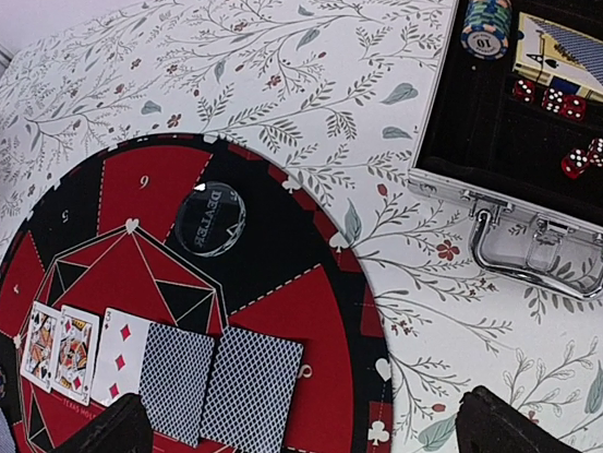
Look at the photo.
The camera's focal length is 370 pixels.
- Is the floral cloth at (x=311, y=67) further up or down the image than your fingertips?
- Up.
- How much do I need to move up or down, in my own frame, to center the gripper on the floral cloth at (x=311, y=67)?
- 8.3 centimeters up.
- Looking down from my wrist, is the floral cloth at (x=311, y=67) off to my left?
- No.
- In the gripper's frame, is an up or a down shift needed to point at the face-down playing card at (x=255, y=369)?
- Down.
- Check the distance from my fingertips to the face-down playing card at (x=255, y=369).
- 15.8 centimeters.
